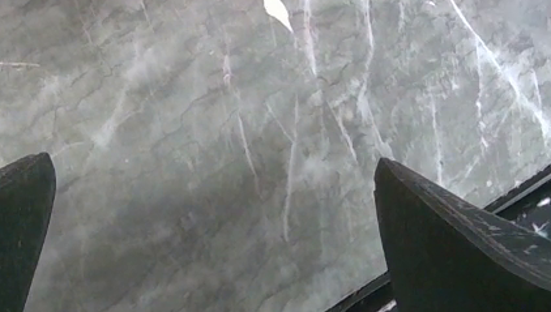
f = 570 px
pixel (x=89, y=13) distance to camera: 0.196 meters
pixel (x=273, y=99) vs pixel (x=516, y=167) farther: pixel (x=516, y=167)
camera range to pixel (x=354, y=277): 0.223 meters
